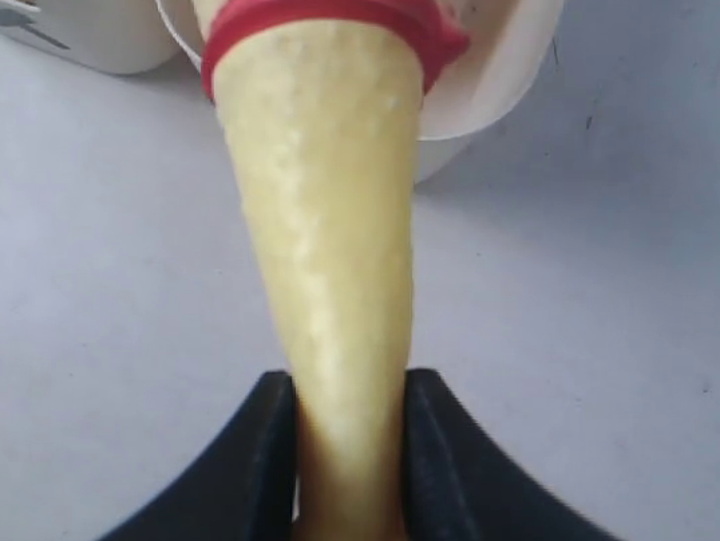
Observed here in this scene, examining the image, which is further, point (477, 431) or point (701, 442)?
point (701, 442)

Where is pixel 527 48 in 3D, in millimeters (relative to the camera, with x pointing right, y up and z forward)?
(80, 106, 314)

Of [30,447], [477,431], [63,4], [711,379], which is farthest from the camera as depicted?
[711,379]

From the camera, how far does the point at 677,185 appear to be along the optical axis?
1.454 feet

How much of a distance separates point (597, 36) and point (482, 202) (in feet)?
0.474

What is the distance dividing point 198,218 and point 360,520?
1.127 feet

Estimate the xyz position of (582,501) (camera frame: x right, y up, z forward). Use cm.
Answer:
(13.6, -14.0, 41.5)

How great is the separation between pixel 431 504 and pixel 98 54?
368mm

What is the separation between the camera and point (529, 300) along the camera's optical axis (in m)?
0.427

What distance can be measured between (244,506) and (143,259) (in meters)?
0.360

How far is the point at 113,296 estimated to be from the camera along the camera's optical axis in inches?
16.11

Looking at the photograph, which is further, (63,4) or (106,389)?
(106,389)

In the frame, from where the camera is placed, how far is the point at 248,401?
103mm

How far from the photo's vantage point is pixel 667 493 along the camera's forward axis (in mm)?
419

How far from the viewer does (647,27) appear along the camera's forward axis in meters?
0.457

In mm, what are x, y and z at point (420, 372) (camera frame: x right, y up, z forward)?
(11, -18, 115)

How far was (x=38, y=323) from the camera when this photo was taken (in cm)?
40.5

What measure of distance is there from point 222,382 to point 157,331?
0.169ft

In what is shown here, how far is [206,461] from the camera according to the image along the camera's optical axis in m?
0.086

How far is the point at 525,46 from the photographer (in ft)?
1.063

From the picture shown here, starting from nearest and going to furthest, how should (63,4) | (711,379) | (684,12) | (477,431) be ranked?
(477,431) → (63,4) → (711,379) → (684,12)

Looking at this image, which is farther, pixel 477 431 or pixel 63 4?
pixel 63 4

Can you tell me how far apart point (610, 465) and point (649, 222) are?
0.156 m
